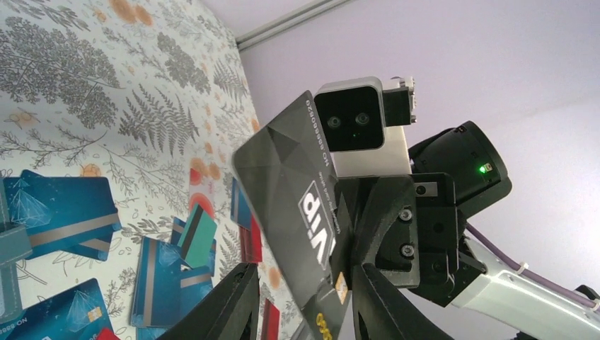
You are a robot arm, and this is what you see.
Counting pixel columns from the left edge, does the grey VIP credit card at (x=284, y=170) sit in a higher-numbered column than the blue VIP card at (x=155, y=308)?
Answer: Yes
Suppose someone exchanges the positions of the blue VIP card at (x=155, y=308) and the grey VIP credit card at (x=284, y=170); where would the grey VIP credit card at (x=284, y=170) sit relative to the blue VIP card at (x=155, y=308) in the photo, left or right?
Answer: Left
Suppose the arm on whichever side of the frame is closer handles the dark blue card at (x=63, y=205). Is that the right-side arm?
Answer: No
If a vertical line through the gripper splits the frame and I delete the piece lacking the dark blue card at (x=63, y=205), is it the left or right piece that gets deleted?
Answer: Right
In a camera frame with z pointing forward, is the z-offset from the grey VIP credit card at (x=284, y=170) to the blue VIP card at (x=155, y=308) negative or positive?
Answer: Positive
